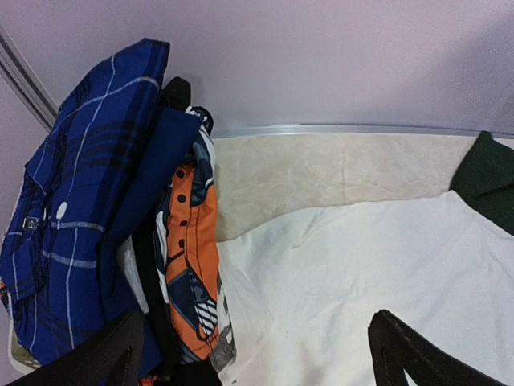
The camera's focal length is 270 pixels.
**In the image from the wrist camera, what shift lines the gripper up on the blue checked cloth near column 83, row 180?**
left 0.108 meters; up 0.030 meters

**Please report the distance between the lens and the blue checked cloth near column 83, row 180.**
0.148 meters

